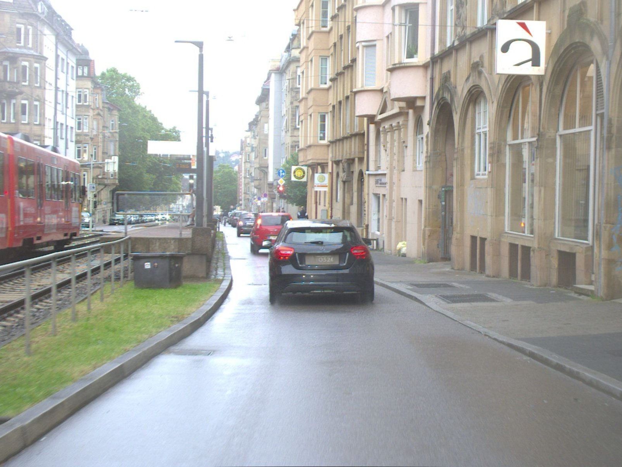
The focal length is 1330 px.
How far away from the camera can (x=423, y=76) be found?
40092mm

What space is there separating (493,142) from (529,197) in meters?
2.96

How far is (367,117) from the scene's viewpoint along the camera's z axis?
59169 millimetres

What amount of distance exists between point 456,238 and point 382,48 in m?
14.9

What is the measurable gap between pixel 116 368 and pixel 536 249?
1626 centimetres

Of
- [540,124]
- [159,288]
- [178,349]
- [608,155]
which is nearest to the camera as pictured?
[178,349]

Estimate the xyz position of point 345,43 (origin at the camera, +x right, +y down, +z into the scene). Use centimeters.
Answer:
(178, -982, 6909)

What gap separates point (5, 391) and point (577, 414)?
178 inches

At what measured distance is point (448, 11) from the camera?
125ft

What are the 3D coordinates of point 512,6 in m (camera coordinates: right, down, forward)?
(4.39, -4.90, 28.92)

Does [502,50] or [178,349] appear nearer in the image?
[178,349]

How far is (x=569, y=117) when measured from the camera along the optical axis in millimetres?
24693

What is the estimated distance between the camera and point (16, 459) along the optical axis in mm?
8074

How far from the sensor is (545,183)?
2499 cm

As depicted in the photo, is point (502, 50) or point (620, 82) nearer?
point (620, 82)

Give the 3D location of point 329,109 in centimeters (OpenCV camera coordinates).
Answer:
(105, -702, 7625)

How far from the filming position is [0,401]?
33.0 feet

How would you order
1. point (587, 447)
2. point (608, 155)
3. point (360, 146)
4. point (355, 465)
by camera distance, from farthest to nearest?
point (360, 146), point (608, 155), point (587, 447), point (355, 465)

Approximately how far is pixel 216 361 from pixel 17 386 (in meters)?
3.24

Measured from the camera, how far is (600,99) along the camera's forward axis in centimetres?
2507

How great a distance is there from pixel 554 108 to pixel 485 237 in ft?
26.2

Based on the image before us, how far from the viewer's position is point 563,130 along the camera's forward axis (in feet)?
81.1

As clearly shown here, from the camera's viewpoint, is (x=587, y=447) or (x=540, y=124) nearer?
(x=587, y=447)
